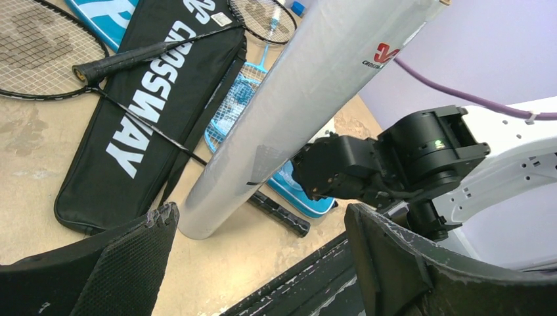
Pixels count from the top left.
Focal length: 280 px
In image coordinates, the gripper lies on the following side of the white tube: left.
depth from camera, the white tube vs the black racket shaft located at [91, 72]: closer
The side of the image the black racket shaft must move toward to reach the white tube is the right.
